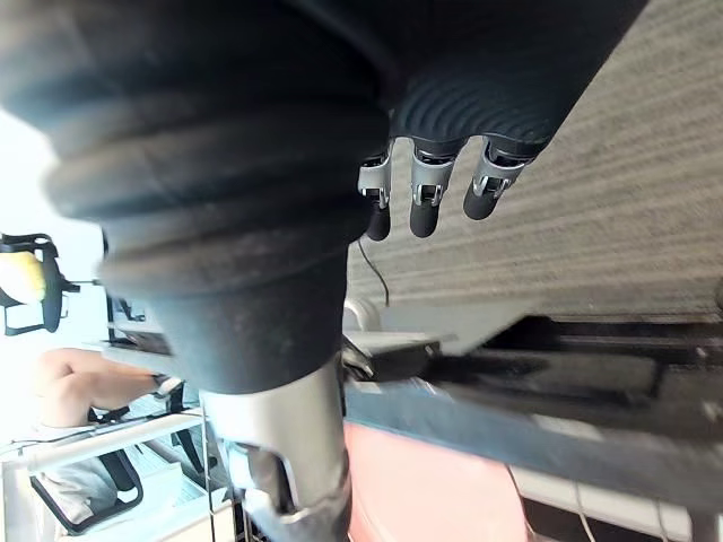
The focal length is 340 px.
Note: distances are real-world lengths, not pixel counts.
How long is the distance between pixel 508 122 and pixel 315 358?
0.08m

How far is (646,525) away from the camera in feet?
0.35

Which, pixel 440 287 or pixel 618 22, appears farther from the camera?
pixel 440 287

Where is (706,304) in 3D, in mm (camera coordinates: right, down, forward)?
(499, 28, 479)

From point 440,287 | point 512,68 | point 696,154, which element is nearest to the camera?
point 512,68

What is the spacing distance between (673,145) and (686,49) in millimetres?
122

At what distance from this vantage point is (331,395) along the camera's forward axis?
0.07 m

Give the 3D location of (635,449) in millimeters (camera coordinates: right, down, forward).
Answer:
(59, 35, 71)

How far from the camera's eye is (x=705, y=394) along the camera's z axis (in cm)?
9.2

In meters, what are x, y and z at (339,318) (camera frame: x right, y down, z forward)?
(-0.003, 0.007, 0.069)

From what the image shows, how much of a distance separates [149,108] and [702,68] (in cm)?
67.1

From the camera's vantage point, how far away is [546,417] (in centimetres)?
8.2

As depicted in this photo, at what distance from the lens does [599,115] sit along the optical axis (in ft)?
1.70

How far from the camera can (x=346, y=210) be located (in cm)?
6.4

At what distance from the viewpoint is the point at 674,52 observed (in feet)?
1.46

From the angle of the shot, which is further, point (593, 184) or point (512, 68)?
point (593, 184)

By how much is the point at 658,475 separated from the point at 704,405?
2.7cm

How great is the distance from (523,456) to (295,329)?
0.07 metres

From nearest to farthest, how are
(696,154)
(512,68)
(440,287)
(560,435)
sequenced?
(512,68) → (560,435) → (696,154) → (440,287)

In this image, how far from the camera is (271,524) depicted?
69 millimetres

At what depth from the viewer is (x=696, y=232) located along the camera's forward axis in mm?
472

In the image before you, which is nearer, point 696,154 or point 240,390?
point 240,390

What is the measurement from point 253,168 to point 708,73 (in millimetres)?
658
